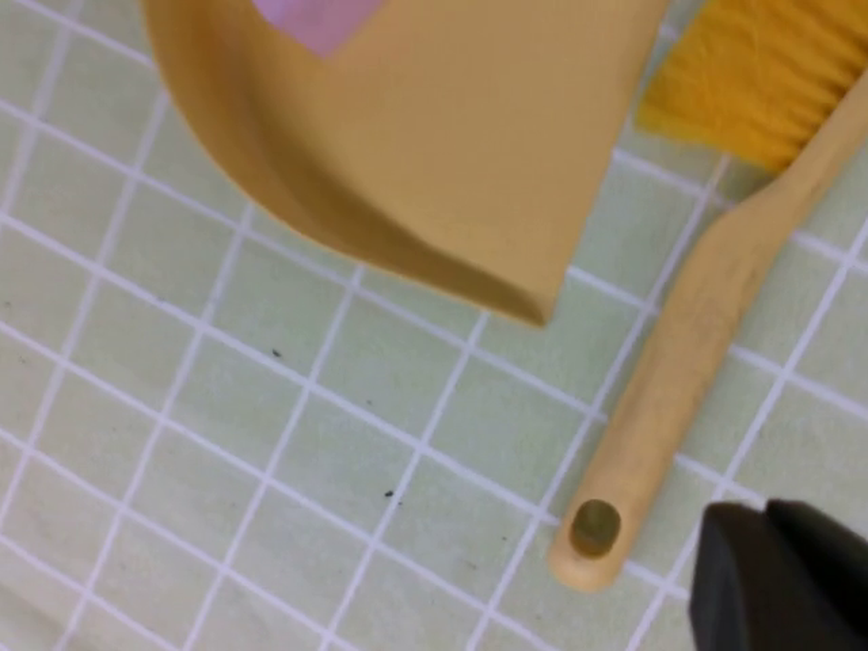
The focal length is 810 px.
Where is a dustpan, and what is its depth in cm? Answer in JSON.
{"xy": [438, 149], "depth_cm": 28.2}
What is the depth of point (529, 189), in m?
0.276
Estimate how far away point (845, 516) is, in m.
0.262
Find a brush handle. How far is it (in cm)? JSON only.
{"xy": [722, 277], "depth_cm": 24.6}
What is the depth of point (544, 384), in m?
0.281
